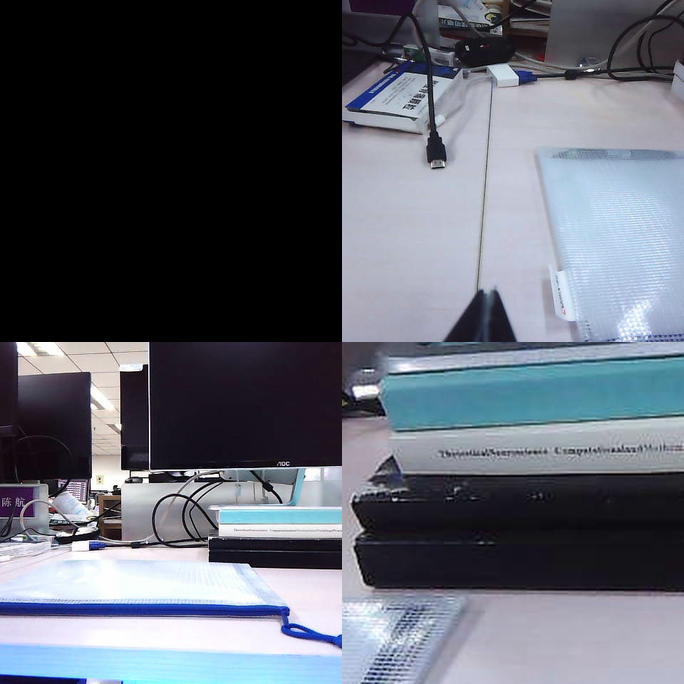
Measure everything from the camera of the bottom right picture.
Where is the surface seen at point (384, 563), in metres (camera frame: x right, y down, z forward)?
(-0.065, 0.027, 0.430)

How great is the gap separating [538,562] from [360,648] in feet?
0.302

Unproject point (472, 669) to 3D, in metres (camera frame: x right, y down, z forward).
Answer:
(-0.018, 0.069, 0.354)

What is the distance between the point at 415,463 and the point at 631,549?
0.128m

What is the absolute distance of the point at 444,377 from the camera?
0.412 metres

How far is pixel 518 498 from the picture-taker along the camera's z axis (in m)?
0.393

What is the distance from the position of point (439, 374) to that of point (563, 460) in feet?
0.248

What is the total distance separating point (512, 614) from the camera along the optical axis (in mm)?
385

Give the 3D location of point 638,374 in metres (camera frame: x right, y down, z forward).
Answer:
(0.058, -0.065, 0.371)

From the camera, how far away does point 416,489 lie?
42.0 centimetres

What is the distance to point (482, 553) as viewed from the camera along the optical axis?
405 millimetres

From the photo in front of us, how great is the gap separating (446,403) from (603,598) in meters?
0.126

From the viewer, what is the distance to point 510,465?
40.9 centimetres

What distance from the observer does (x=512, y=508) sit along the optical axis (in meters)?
0.397

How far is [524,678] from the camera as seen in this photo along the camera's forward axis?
0.340m

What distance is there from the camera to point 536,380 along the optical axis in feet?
1.284

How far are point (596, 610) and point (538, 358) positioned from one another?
0.412 ft
